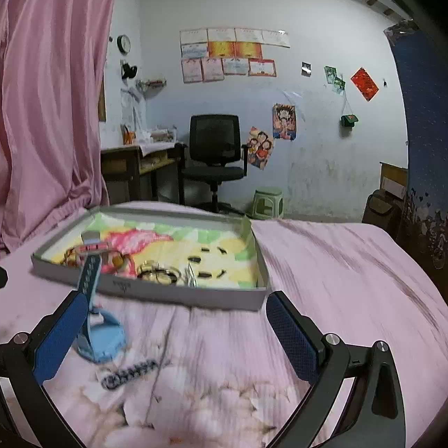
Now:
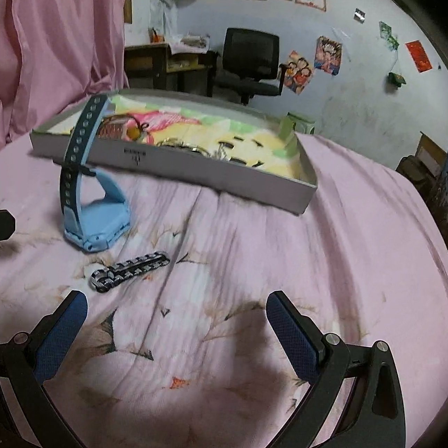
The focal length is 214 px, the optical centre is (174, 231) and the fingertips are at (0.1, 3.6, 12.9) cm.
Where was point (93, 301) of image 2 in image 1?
[106, 396]
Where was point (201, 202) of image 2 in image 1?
[176, 321]
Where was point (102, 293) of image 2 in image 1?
[112, 390]
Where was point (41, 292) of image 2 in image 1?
[67, 391]
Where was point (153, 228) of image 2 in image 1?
[143, 343]
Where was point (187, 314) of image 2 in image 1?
[174, 398]
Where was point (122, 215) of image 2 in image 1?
[119, 335]
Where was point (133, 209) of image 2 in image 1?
[126, 329]
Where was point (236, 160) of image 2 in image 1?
[203, 275]
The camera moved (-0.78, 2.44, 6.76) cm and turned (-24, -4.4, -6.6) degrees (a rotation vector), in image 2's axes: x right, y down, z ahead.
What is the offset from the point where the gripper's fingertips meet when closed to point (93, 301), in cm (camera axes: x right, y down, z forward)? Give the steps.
Match in image 1: (106, 396)
Lens distortion: too large to triangulate
Depth ≈ 12.1 cm
Right of the camera ≈ -5.0 cm
Down from the camera ≈ 4.3 cm
Offset = (right, down, depth) - fingertips = (-5.0, 4.3, 12.1) - (0.1, 3.6, 12.9) = (-5.1, 0.7, -0.8) cm
Between the fingers? no
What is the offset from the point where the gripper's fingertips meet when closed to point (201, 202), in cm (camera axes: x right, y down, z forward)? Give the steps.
Match in image 1: (176, 321)
Lens distortion: too large to triangulate
Depth ≈ 18.3 cm
Right of the camera = (x - centre x) · depth / focal length = (201 - 174) · 18.3 / 214 = 2.3 cm
Down from the camera = (y - centre y) · depth / focal length = (202 - 231) · 18.3 / 214 = -2.5 cm
Offset = (right, down, depth) - fingertips = (2.3, -2.5, 18.3) - (0.1, 3.6, 12.9) = (2.2, -6.1, 5.4) cm
Between the fingers? no
